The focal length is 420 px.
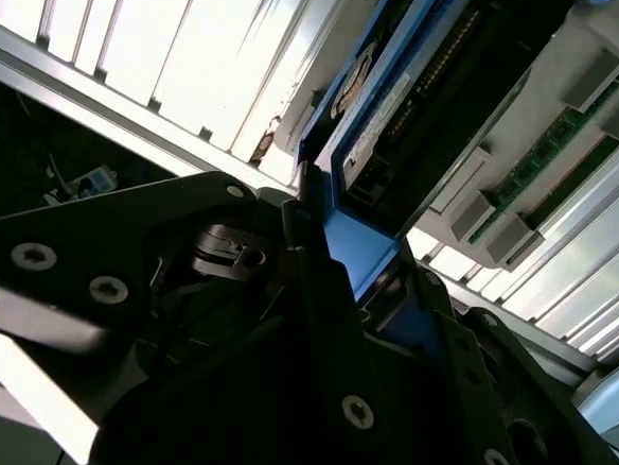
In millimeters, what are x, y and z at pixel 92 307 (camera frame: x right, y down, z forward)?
(-34, 12, 64)

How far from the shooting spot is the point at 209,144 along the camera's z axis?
307 mm

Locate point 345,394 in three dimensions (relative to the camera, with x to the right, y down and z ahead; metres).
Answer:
(0.006, 0.026, 0.067)

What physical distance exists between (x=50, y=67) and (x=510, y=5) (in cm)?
29.4

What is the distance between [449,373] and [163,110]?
0.274 meters

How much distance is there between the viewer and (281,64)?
0.277 metres

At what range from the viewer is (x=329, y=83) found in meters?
0.275

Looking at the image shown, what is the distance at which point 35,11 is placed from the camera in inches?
10.55

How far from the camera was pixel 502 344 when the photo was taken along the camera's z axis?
0.113m

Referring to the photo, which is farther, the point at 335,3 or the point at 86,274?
the point at 335,3

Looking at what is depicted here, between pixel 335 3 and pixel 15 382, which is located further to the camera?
pixel 335 3

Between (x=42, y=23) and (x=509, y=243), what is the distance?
1.159 feet

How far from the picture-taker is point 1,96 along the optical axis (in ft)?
3.702

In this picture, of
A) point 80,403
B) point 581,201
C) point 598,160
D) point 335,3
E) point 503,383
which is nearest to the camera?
point 80,403

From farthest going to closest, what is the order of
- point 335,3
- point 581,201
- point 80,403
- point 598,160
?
point 581,201 → point 598,160 → point 335,3 → point 80,403

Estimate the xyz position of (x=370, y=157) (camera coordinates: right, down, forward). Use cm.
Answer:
(1.9, -2.3, 12.9)

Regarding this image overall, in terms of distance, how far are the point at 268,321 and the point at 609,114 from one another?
292 mm

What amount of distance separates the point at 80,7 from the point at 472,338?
0.986 ft

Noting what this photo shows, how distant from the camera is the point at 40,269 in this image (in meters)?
0.066

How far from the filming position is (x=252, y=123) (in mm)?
297

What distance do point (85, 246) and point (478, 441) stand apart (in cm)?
7.6

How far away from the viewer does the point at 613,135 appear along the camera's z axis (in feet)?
0.874

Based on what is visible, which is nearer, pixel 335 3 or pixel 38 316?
pixel 38 316
